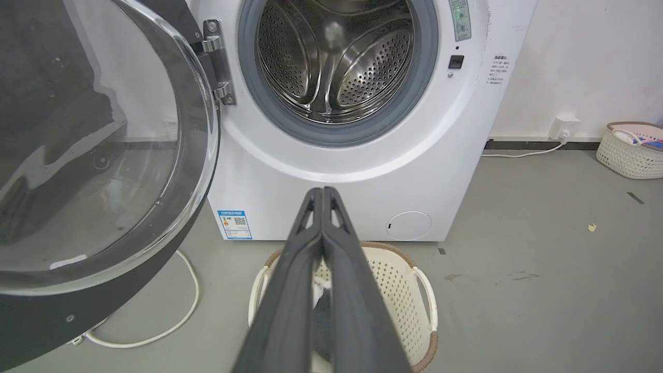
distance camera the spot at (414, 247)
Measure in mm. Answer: Its depth is about 711 millimeters.
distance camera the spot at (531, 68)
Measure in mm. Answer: Its depth is about 916 millimeters.
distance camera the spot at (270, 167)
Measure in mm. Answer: Its depth is about 545 millimeters.
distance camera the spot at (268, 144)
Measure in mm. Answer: Its depth is about 533 millimeters.
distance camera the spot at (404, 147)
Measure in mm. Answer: Its depth is about 528 millimeters.
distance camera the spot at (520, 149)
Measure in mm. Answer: Its depth is about 1115 millimeters.
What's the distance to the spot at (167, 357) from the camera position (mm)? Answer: 497 millimeters.
